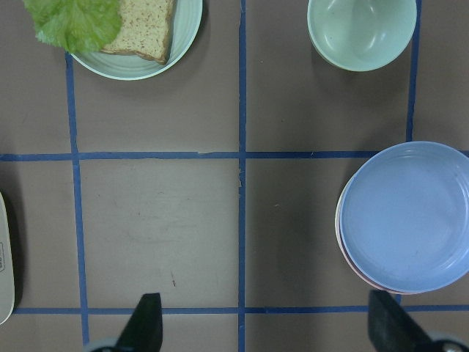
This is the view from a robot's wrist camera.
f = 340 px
1. Guess how far the cream-white plate at (124, 67) is from the lens. Answer in centimeters. No need to be exact.
The cream-white plate at (124, 67) sits about 47 centimeters away.
2. If the end effector travels 70 centimeters straight along where it's pointed, does it stop short of the light blue plate at (404, 210)? Yes or no?
no
3. does the gripper need to shift right to line up with the cream-white plate at (124, 67)
Yes or no?
no
4. Where does the light blue plate at (404, 210) sit laterally compared with the fingertips? Answer in centimeters. No need to be exact.
It comes to 23 centimeters to the right.
